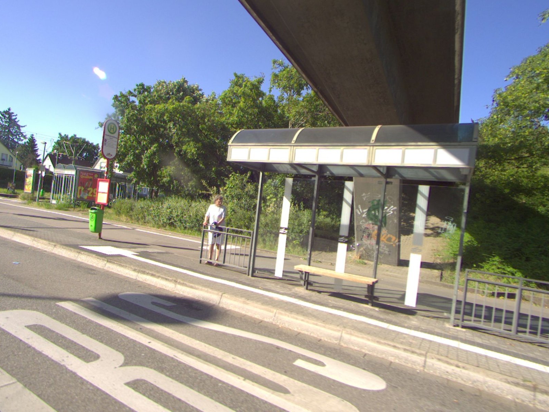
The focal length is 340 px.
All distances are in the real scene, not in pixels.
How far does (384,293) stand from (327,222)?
662 centimetres

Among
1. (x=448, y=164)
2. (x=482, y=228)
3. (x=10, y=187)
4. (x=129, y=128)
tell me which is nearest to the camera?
(x=448, y=164)

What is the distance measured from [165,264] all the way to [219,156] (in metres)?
10.8

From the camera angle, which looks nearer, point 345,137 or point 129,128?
point 345,137

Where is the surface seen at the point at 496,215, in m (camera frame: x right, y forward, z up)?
(9.44, 15.01, -0.38)

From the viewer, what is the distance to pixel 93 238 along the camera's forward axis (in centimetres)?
1008

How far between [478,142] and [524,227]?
34.6 ft

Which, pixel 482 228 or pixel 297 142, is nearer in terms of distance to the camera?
pixel 297 142

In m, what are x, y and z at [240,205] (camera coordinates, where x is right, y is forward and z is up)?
(-1.51, 14.88, 0.01)

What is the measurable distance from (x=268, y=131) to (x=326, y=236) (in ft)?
28.0

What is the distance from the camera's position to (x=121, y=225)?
15.9 m

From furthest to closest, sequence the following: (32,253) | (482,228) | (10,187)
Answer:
1. (10,187)
2. (482,228)
3. (32,253)

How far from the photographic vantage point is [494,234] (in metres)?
11.7

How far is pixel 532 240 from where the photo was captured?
37.2 feet

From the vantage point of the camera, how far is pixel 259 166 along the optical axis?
24.0 ft

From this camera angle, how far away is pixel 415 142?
483 cm

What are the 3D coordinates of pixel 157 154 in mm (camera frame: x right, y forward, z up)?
(-5474, 15550, 2307)

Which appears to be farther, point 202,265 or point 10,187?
point 10,187

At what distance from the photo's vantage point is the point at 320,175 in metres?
6.88

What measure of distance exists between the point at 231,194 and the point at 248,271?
814cm

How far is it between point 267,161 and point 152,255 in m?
4.30

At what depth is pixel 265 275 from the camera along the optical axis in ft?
25.7

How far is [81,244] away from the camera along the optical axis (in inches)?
330
